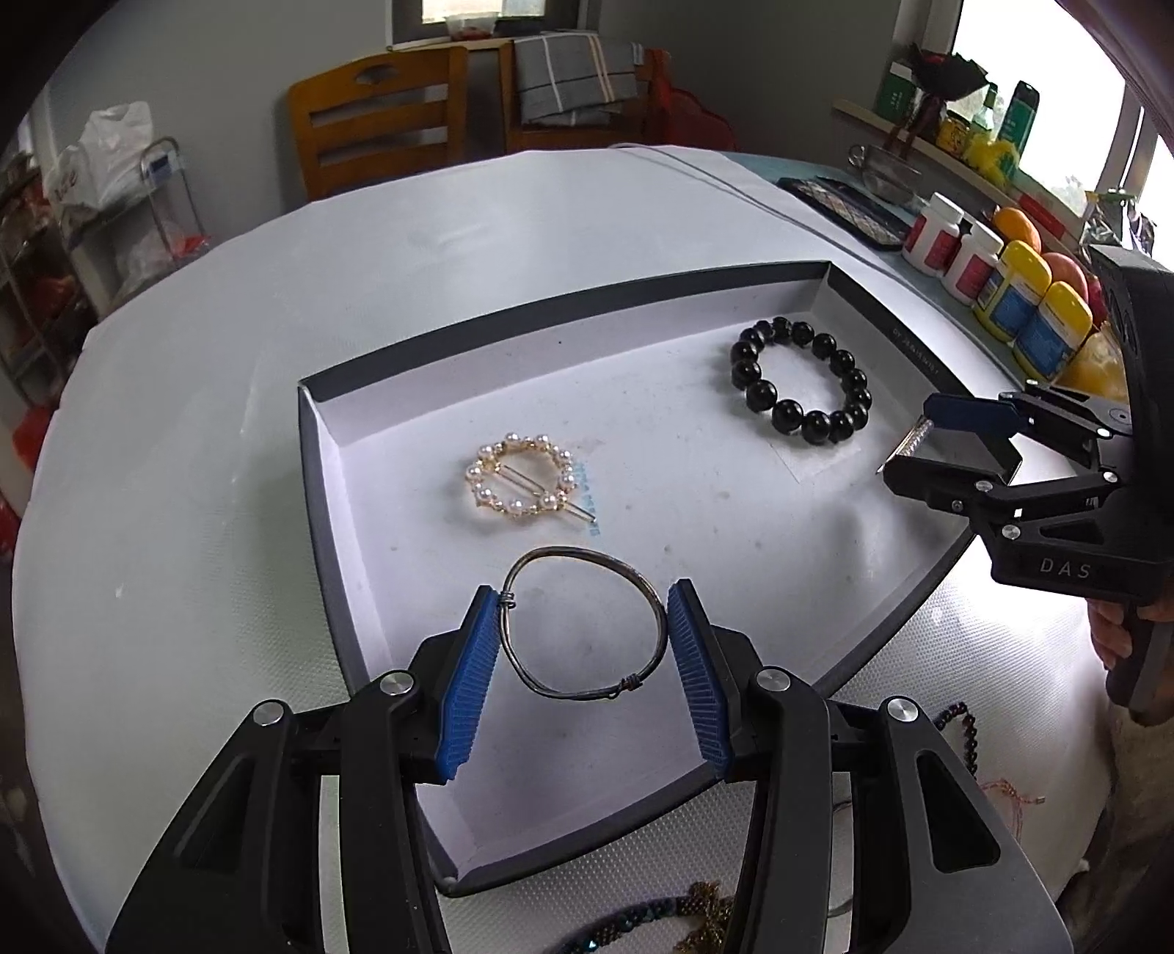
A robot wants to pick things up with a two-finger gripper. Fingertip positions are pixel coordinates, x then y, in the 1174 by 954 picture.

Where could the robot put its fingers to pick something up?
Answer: [[451, 526], [580, 434]]

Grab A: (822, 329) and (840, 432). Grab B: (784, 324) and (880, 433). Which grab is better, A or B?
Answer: B

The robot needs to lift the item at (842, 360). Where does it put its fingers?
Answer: [[721, 346], [869, 434]]

